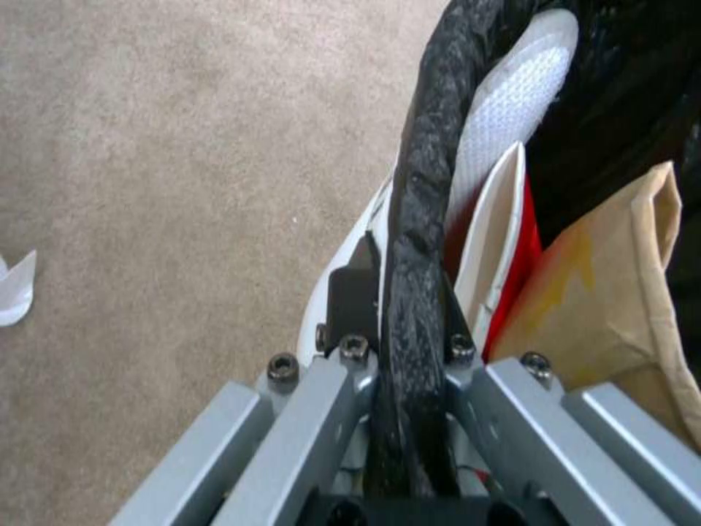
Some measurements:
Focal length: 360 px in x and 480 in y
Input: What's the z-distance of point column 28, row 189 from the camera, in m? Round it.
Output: It's roughly 0.45m from the lens.
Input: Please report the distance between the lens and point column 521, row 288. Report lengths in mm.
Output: I'd say 168mm.
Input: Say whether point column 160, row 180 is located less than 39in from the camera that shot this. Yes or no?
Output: yes
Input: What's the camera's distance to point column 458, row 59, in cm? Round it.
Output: That's 11cm.
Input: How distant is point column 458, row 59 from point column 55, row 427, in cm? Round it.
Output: Straight line: 45cm.
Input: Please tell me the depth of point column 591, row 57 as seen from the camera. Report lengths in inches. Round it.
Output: Its depth is about 6in.
